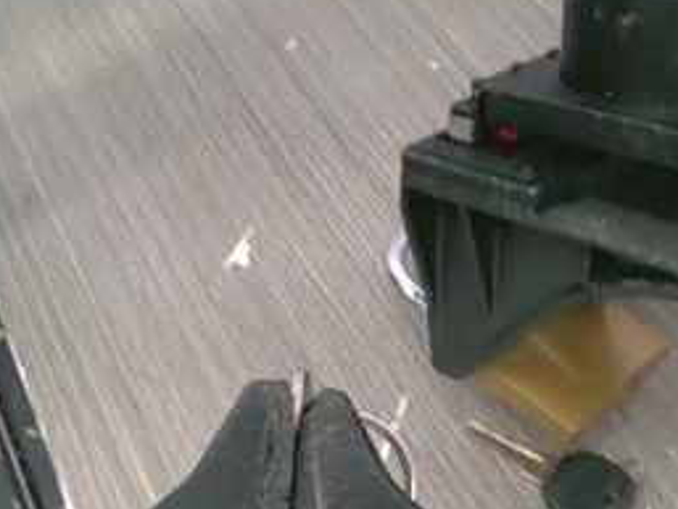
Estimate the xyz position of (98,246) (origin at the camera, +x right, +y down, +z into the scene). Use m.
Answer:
(-0.101, -0.003, 0.480)

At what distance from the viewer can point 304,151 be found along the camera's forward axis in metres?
0.50

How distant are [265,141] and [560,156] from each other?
7.89 inches

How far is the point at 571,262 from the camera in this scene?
0.33 metres

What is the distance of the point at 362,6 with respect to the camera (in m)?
0.55

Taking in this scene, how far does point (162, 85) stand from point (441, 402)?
0.22 m

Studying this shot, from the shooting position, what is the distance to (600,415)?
39.8cm

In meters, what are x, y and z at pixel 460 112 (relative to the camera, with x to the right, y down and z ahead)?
(0.036, -0.043, 0.344)

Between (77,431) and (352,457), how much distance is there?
332 millimetres

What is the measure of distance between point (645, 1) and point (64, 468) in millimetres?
261

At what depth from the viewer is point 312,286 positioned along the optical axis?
0.45 m

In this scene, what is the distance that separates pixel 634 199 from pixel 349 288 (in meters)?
0.15

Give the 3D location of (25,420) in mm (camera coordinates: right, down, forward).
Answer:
(-121, 64, 435)

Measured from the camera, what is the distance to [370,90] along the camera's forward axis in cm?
51.2

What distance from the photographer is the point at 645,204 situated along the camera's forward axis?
321mm

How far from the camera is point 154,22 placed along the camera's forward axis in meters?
0.56

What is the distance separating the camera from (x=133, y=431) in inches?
16.68

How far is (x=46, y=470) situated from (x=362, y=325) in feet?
0.43
